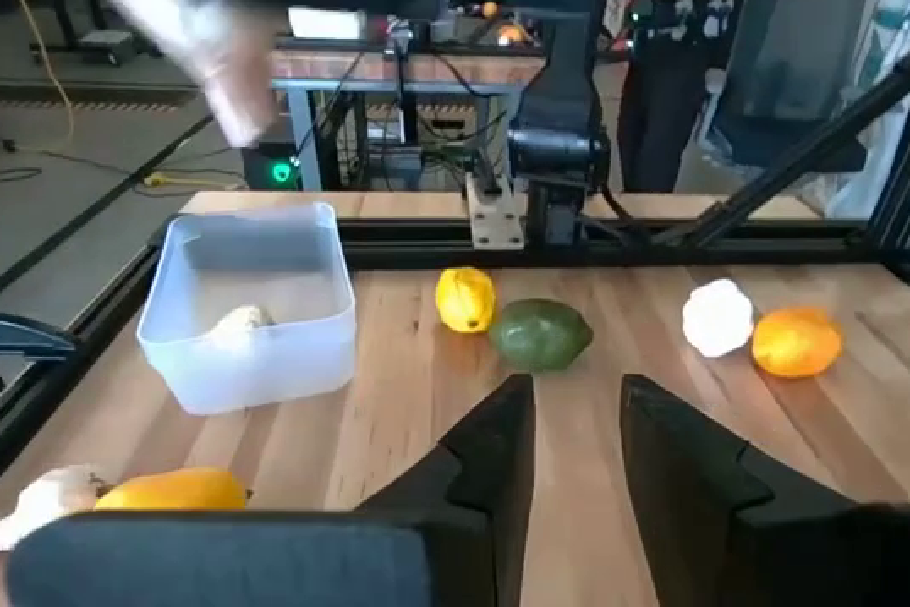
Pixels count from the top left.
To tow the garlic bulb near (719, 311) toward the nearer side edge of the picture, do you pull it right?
yes

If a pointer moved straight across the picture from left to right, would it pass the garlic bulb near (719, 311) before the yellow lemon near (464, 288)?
no

